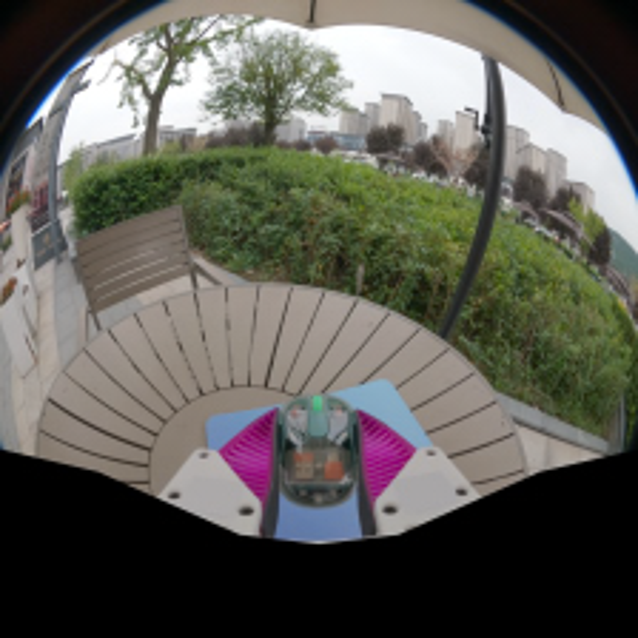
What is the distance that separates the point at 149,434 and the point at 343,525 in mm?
248

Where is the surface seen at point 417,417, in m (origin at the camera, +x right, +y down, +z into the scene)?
(0.132, 0.134, 0.300)

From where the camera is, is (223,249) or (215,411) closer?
(215,411)

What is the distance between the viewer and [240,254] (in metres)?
2.12

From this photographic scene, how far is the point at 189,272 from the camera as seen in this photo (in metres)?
0.88

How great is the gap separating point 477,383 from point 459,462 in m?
0.16

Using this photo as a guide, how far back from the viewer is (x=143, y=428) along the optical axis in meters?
0.23

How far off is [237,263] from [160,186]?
179.9 centimetres

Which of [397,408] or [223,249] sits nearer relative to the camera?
[397,408]

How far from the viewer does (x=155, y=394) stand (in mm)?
277

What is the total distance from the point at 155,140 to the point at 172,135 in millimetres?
547

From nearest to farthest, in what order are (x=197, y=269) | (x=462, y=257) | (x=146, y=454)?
1. (x=146, y=454)
2. (x=197, y=269)
3. (x=462, y=257)

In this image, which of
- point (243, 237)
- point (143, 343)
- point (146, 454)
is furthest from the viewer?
point (243, 237)

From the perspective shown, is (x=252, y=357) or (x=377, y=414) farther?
(x=252, y=357)

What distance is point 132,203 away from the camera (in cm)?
214.6

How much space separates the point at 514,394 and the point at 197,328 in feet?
5.80

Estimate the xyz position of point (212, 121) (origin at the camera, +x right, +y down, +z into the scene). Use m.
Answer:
(-2.193, -4.033, 3.467)

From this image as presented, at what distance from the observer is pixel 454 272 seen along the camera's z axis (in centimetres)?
125.3

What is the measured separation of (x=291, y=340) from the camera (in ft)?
1.31

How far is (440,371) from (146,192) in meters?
3.46

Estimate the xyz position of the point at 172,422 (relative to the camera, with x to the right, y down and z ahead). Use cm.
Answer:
(-18.4, 13.1, 25.1)

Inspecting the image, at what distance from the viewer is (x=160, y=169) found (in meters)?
2.24

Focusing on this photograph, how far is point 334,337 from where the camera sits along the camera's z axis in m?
0.42
